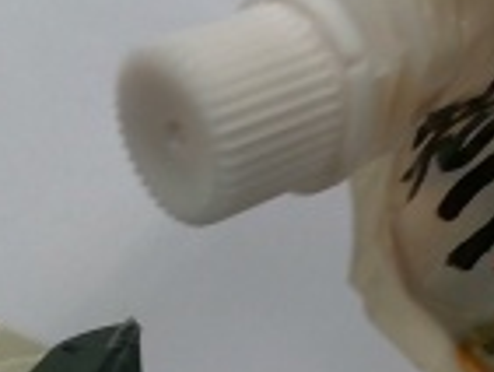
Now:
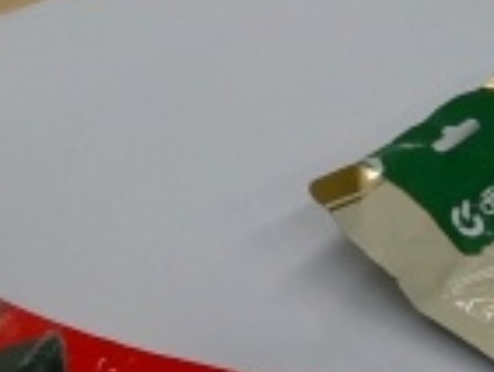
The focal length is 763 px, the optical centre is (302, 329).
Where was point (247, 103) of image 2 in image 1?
out of view
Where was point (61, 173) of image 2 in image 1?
out of view
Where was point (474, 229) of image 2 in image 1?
out of view
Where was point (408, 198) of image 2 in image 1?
out of view
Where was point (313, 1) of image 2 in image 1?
out of view
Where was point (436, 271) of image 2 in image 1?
out of view
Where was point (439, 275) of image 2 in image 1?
out of view
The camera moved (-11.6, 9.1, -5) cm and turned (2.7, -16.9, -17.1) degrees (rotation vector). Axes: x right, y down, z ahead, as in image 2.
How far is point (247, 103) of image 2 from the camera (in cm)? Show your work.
Match in image 1: out of view, so can't triangulate
Depth ≈ 30.7 cm
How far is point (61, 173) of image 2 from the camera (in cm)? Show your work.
Match in image 1: out of view, so can't triangulate
Depth ≈ 28.5 cm
